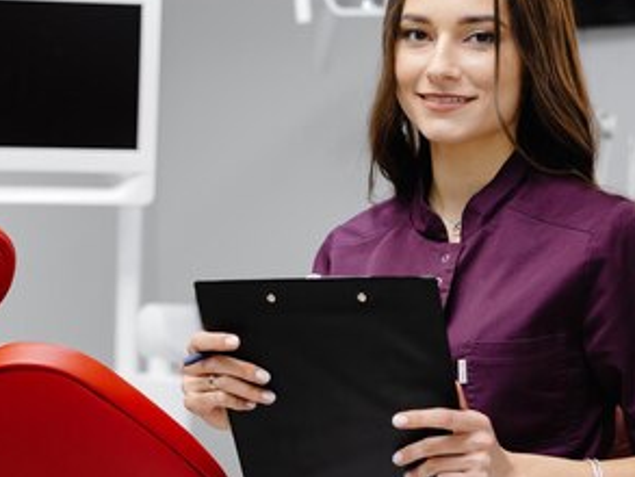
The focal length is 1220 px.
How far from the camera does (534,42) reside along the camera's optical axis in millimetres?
1374

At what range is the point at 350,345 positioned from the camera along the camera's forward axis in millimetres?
1105

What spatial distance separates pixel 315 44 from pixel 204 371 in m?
2.73

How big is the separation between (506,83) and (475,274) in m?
0.22

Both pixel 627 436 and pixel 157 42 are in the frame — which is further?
pixel 157 42

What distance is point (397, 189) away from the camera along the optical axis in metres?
1.57

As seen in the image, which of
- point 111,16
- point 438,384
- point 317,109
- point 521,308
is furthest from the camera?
point 317,109

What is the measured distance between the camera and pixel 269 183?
388 centimetres

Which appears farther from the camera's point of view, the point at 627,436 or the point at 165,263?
the point at 165,263

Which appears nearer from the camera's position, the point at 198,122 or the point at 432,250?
the point at 432,250

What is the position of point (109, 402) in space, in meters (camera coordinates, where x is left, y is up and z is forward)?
(0.17, -0.14, 1.02)

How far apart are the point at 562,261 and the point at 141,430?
51 centimetres

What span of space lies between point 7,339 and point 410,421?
228cm

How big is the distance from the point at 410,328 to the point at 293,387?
0.52ft

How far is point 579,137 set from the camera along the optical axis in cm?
140

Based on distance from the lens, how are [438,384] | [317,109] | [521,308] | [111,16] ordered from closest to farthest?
[438,384]
[521,308]
[111,16]
[317,109]

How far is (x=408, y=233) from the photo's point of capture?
4.91 feet

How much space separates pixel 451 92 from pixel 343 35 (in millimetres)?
2458

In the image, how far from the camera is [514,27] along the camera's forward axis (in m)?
1.37

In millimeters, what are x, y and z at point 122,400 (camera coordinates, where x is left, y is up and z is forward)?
(165, -137, 1025)

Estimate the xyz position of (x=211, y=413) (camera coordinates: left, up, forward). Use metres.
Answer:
(0.11, -0.19, 1.30)

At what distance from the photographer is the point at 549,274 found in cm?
131

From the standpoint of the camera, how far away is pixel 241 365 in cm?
118
